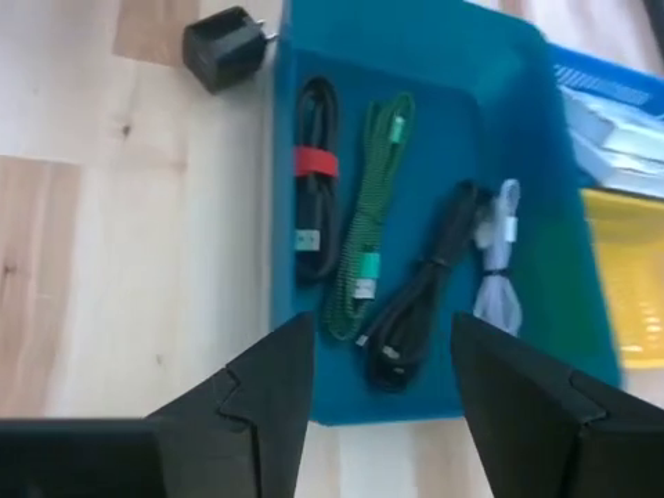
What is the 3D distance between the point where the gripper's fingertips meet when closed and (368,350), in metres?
0.15

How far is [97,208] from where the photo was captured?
24.0 centimetres

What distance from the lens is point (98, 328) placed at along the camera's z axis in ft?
0.73

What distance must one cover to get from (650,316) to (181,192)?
0.37 m

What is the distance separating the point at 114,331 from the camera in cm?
22.4

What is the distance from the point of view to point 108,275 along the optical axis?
0.23 metres

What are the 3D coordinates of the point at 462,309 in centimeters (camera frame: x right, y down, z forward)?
(8.7, 4.0, 29.8)

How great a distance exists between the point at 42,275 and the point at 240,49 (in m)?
0.17

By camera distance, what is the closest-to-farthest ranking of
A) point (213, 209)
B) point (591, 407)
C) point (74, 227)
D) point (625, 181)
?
point (591, 407), point (74, 227), point (213, 209), point (625, 181)

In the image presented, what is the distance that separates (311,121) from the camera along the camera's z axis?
0.903 feet

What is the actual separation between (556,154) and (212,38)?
0.764ft

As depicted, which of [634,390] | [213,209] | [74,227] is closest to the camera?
[74,227]

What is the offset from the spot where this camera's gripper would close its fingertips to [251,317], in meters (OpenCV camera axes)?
(-0.058, 0.019, 0.141)

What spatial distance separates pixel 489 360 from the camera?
0.08m

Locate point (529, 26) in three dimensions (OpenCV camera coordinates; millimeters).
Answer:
(142, -159, 319)

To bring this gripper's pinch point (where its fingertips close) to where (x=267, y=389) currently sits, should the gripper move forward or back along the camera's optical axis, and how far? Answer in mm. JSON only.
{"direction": "back", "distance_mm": 41}

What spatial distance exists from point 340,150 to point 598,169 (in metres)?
0.17

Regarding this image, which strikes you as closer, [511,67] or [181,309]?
[181,309]

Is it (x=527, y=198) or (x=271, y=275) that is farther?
(x=527, y=198)

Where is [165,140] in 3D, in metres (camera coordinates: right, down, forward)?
(-0.097, -0.063, 0.265)

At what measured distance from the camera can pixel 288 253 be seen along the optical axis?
8.13 inches

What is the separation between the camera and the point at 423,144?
0.33 metres

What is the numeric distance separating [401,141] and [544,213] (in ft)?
0.35

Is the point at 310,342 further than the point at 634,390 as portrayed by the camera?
No

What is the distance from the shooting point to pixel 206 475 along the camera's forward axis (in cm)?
4.3

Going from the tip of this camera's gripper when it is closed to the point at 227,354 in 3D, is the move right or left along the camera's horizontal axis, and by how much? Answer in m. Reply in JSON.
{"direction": "left", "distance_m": 0.068}

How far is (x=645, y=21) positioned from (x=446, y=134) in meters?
0.38
